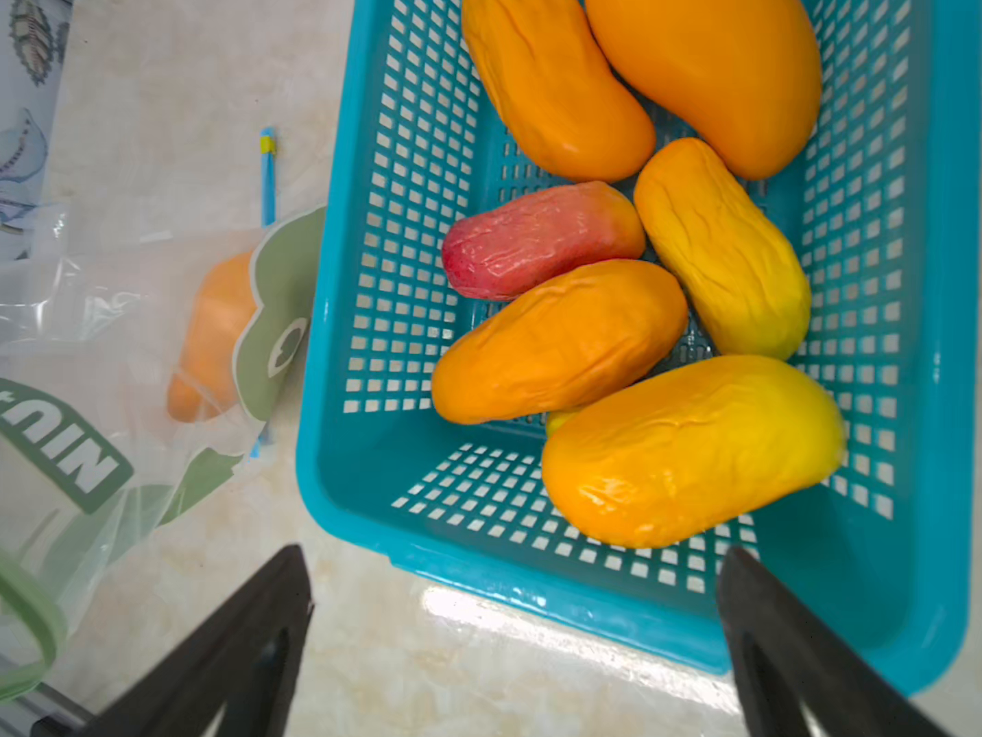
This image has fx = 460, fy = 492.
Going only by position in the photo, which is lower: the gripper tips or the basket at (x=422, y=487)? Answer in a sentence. The gripper tips are lower in the photo.
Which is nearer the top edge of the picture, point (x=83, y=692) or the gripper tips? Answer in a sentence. The gripper tips are closer to the top edge than point (x=83, y=692).
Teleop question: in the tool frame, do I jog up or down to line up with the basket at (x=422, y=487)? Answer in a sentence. To aim directly at the basket at (x=422, y=487), the end effector must shift, in its own frame, down.
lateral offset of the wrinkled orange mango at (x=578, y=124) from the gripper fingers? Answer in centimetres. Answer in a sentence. To be in line with the wrinkled orange mango at (x=578, y=124), the fingertips should slide 2.9 cm right.
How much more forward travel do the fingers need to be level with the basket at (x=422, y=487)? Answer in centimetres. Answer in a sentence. The forward offset of the basket at (x=422, y=487) from the gripper's fingertips along the gripper's pointing direction is 11.6 cm.
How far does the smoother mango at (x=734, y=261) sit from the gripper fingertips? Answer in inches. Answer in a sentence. The smoother mango at (x=734, y=261) lies roughly 6.6 in from the fingertips.
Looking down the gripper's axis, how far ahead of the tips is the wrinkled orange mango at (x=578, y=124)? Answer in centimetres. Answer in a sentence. Along the gripper's pointing direction, the wrinkled orange mango at (x=578, y=124) lies ahead of the fingertips by 20.3 cm.
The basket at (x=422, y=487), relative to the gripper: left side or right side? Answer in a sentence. Horizontally, the basket at (x=422, y=487) is offset from the gripper to the left.
